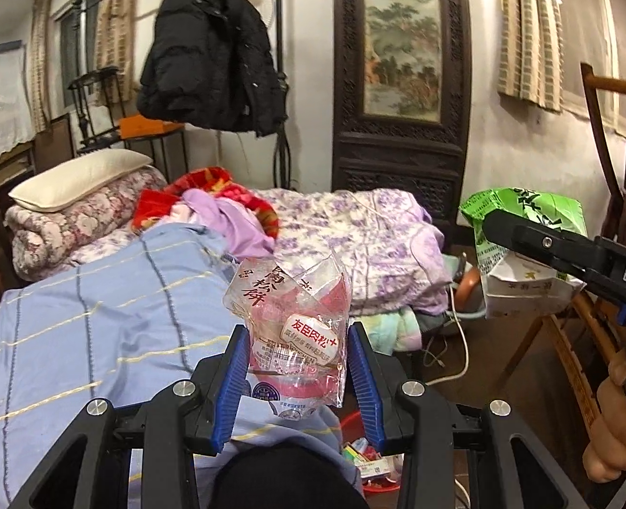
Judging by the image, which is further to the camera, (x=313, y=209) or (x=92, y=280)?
(x=313, y=209)

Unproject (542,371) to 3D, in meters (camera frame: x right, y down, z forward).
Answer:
(0.856, 0.426, 0.796)

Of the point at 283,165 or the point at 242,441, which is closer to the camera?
the point at 242,441

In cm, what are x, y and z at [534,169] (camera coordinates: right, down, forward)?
(121.8, -46.5, 125.2)

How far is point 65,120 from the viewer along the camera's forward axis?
5.689ft

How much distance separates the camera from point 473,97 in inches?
46.31

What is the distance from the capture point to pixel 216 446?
61 mm

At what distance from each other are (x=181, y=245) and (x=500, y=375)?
104.4 centimetres

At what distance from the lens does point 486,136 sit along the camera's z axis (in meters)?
1.25

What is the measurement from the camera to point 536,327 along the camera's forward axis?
0.70 meters

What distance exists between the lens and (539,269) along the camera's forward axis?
0.12m

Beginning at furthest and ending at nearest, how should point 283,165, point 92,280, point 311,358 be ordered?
point 283,165
point 92,280
point 311,358

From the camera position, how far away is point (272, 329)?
112mm

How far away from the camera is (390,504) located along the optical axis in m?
0.52

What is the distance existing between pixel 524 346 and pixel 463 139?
0.85m

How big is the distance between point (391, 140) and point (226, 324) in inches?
42.78

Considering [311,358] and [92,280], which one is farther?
[92,280]

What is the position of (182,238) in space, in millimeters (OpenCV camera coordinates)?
(-273, -34, 584)

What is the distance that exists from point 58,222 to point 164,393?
3.880 ft

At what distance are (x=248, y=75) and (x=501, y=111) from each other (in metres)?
1.22

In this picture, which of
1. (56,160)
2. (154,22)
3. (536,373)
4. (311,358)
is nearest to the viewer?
(311,358)

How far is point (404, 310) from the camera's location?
0.65 meters

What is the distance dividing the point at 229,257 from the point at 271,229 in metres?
0.34
